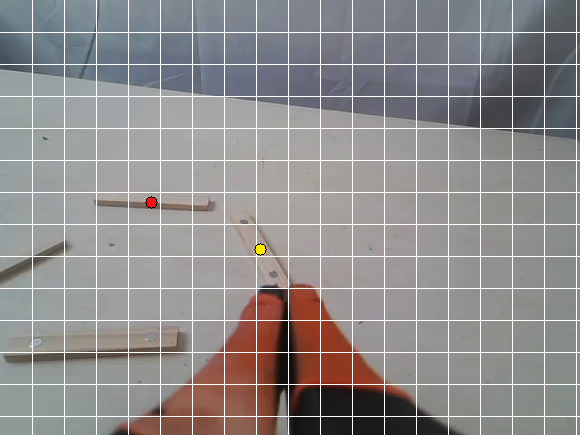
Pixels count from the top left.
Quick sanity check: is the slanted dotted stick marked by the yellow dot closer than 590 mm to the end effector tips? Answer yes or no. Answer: yes
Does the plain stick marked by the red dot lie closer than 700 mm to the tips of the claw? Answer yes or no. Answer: yes
